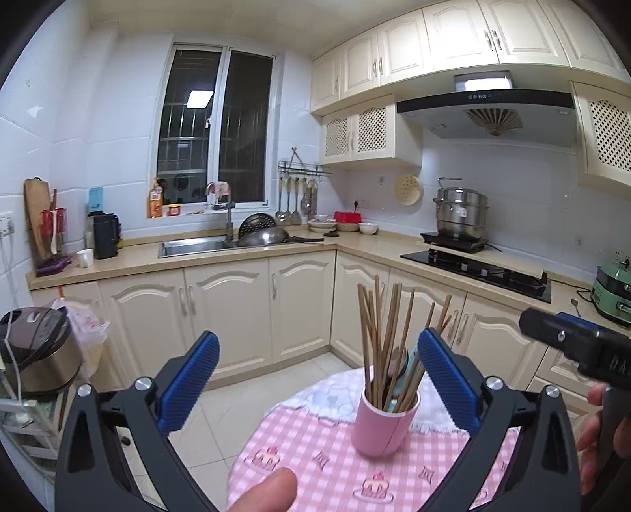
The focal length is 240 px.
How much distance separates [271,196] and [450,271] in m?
1.348

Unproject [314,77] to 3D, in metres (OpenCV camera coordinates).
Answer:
(-0.029, -1.523, 1.564)

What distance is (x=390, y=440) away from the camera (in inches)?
9.86

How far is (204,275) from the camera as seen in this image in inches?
39.96

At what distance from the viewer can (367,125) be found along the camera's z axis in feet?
4.551

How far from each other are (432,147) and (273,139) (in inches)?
44.84

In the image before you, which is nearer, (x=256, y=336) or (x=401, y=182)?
(x=256, y=336)

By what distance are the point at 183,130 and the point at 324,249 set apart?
125.4 centimetres

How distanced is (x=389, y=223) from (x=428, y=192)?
41.4 centimetres

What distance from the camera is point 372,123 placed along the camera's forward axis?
1.349 m

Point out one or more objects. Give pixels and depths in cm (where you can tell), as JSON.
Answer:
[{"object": "teal-handled utensil", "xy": [410, 366], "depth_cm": 29.5}, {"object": "rice cooker", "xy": [35, 354]}, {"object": "pink checked cloth", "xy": [315, 457], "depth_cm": 27.0}, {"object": "pink cup", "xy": [384, 423], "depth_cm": 24.5}]

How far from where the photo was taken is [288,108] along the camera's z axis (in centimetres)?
158.0

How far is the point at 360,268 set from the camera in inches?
50.70

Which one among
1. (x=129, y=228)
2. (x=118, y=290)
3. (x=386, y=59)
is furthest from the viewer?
(x=129, y=228)

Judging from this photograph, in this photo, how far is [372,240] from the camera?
5.115ft

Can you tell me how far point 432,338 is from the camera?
0.323ft

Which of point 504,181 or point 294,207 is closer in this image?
point 504,181

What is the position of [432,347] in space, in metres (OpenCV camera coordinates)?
(0.052, 0.038, 0.097)
